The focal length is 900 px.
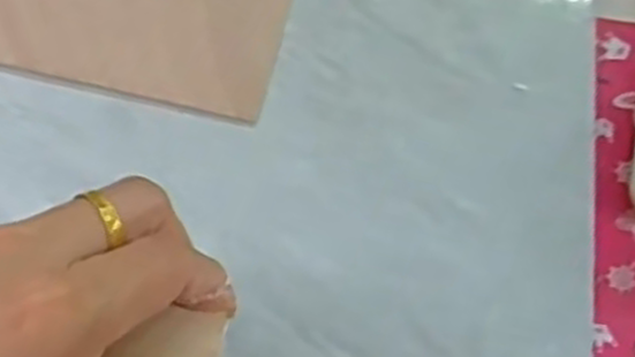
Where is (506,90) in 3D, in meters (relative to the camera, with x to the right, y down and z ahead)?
(0.095, -0.044, 0.475)

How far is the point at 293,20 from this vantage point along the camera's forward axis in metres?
0.48

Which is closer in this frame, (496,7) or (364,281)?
(364,281)

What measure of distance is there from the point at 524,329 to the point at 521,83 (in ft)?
0.43

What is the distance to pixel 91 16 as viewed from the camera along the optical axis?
0.47 m

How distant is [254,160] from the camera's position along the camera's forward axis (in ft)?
1.47

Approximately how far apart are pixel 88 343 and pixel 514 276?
10.24 inches

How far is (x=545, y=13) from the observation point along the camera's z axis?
1.631 feet

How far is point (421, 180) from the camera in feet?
1.49

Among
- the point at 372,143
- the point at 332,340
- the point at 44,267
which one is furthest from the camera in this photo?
the point at 372,143

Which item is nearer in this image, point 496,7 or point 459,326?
point 459,326

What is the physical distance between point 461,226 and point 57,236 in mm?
250

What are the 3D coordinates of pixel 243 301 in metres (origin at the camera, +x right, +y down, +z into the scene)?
(-0.034, 0.057, 0.414)

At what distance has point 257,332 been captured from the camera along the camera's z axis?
409mm

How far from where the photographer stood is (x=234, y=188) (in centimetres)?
43.7

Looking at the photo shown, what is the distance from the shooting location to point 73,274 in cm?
22.5

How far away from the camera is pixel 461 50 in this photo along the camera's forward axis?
1.589ft

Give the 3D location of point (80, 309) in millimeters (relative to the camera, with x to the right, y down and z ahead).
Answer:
(-60, 33, 220)

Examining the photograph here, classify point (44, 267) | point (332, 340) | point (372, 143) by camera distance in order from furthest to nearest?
point (372, 143), point (332, 340), point (44, 267)

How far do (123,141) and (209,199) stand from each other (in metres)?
0.05

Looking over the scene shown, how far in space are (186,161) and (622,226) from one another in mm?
222

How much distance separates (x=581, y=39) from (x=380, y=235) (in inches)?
6.07

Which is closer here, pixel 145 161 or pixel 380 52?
pixel 145 161
